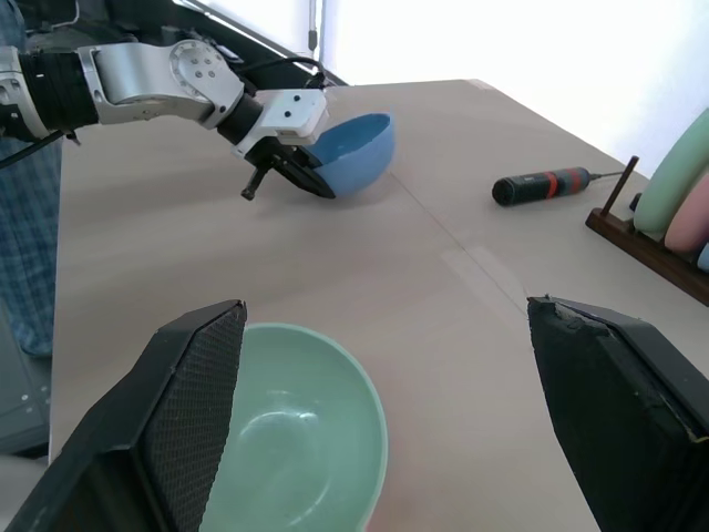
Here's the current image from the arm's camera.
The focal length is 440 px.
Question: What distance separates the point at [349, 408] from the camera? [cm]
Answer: Around 27.8 cm.

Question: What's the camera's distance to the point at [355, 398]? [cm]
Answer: Around 27.5 cm.

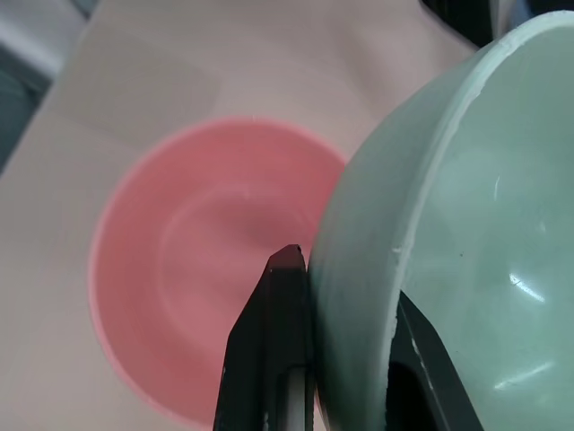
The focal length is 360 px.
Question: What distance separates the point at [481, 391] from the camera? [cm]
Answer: Around 14.0 cm.

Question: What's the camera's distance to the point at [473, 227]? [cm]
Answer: Around 13.5 cm.

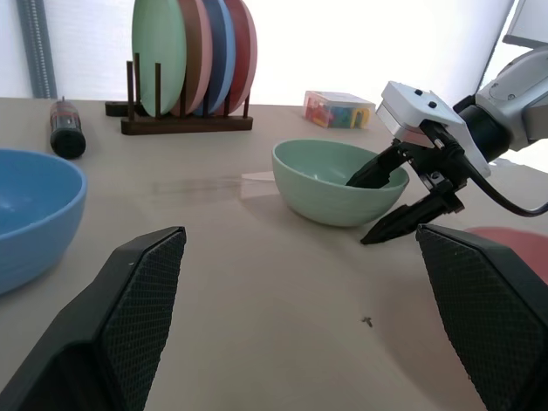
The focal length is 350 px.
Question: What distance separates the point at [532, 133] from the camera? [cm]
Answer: Around 26.6 cm.

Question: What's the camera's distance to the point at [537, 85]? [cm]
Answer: Around 25.5 cm.

